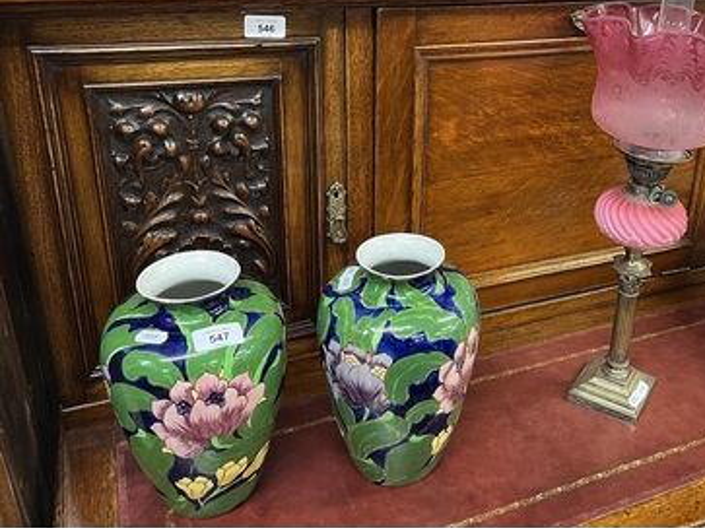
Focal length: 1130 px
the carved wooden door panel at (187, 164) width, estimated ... 0.49 m
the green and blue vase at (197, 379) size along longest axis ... 0.32 m
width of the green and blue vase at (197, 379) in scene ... 0.21 m
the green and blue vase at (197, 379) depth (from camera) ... 1.33 m
